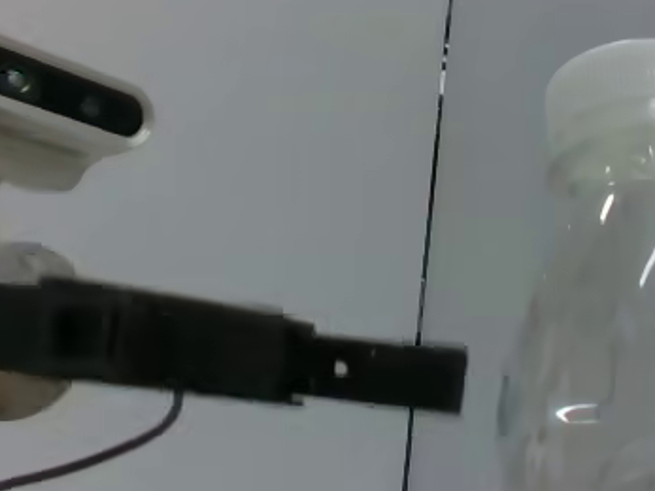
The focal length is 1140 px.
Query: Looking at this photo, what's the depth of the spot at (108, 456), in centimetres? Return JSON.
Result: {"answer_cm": 85.8}
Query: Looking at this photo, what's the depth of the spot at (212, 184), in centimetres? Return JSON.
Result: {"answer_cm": 87.8}
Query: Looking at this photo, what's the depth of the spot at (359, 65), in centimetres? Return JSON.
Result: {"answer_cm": 91.9}
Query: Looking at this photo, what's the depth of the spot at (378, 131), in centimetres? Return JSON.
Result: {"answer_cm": 93.0}
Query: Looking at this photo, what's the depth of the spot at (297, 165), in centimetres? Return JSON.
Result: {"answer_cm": 90.4}
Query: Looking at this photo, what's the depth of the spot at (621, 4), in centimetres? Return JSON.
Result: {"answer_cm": 74.8}
